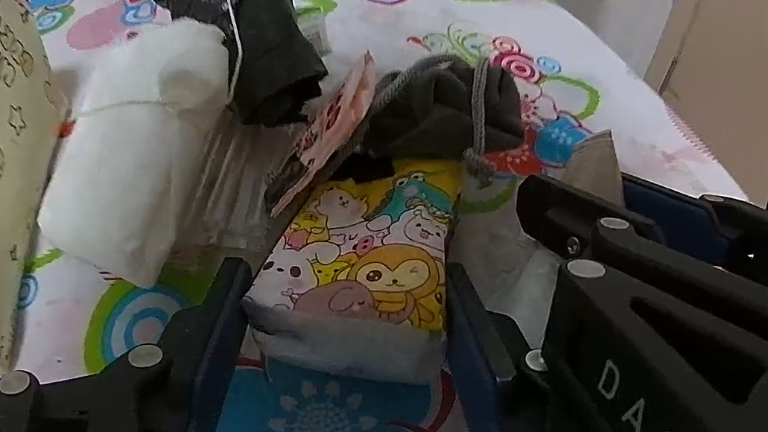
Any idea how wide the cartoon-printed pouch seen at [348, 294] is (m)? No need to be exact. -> About 0.04 m
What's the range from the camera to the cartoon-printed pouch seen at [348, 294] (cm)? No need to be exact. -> About 10 cm
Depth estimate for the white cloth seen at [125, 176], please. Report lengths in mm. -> About 137 mm
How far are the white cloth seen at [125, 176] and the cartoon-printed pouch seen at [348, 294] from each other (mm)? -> About 83 mm
